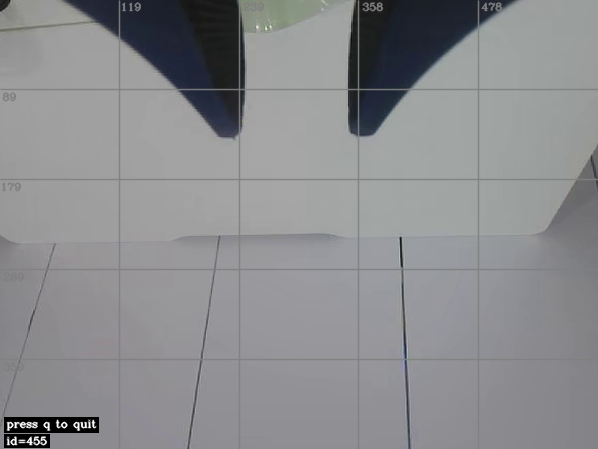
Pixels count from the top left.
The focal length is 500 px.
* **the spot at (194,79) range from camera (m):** 0.091
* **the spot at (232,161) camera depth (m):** 0.795
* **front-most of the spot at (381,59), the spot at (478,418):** spot at (381,59)
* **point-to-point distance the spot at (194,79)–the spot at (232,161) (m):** 0.713
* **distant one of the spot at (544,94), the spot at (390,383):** spot at (390,383)
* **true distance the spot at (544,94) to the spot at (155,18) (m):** 0.653
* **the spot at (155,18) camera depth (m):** 0.073
